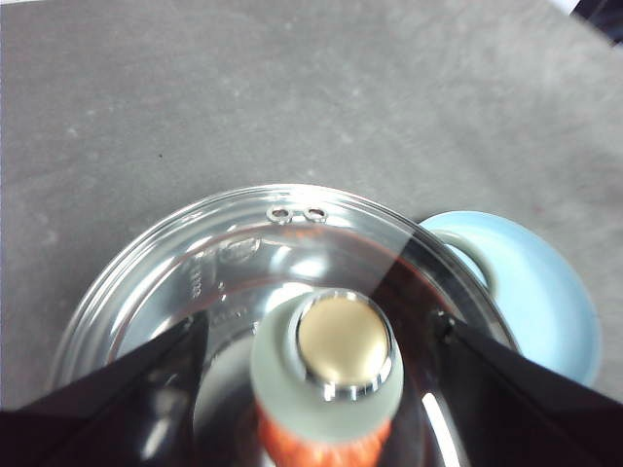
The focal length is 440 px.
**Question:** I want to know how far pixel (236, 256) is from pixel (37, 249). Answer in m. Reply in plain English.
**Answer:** Best guess: 0.207 meters.

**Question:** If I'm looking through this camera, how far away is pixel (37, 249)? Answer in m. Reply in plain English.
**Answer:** That's 0.380 meters.

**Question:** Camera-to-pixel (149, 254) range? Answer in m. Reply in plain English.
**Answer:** Its depth is about 0.250 meters.

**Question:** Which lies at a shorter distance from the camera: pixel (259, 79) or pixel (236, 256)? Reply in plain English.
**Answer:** That would be pixel (236, 256).

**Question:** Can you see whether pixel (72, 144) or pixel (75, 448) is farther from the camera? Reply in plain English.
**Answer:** Pixel (72, 144) is the more distant one.

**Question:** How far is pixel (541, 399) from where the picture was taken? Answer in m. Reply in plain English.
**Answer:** It's roughly 0.081 meters from the lens.

